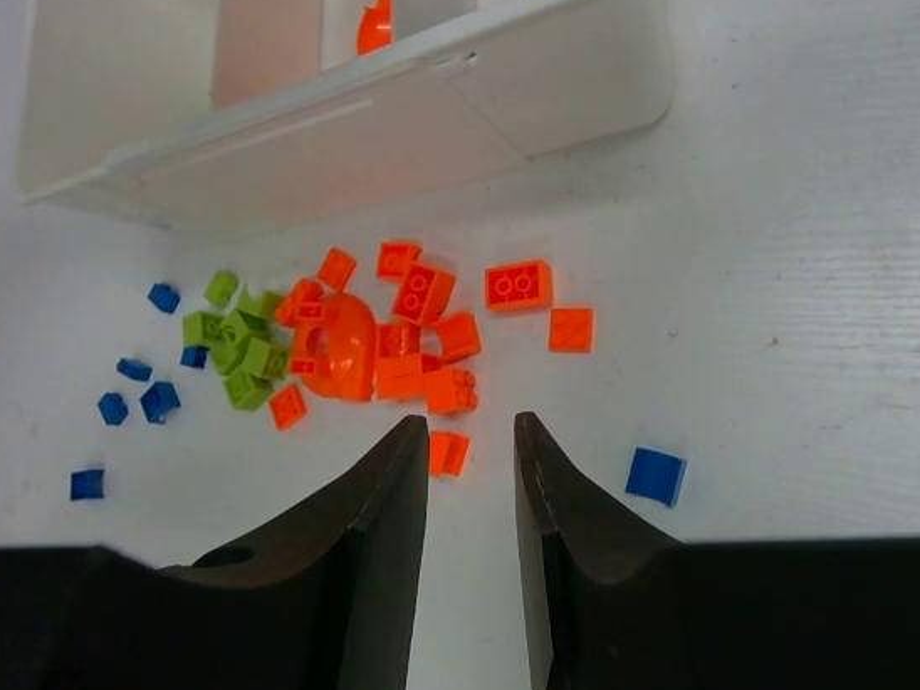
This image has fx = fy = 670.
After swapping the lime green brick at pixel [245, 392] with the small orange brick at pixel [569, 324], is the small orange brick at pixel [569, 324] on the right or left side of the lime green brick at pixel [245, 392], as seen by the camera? left
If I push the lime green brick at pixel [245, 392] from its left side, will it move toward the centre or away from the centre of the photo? toward the centre
